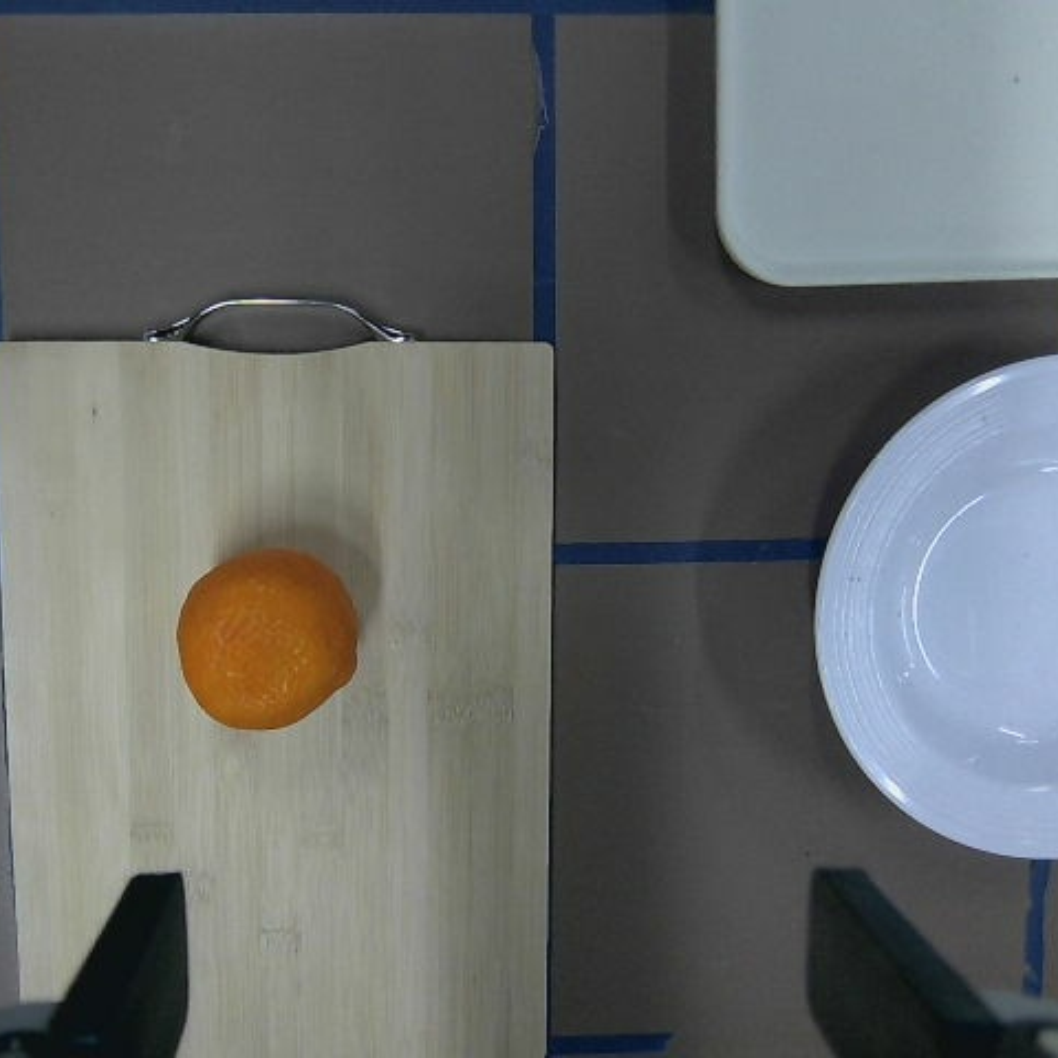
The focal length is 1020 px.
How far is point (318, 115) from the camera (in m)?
0.439
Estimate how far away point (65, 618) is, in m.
0.451
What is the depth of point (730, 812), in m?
0.480
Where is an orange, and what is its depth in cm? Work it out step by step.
Pixel: (267, 640)
Endpoints: (184, 680), (349, 597)
Apparent span = sqrt((349 - 184)^2 + (680 - 597)^2) = 185 px
Physical span: about 7.3 cm
Distance = focal length * physical span / apparent span = 1020 * 7.3 / 185 = 40.2 cm
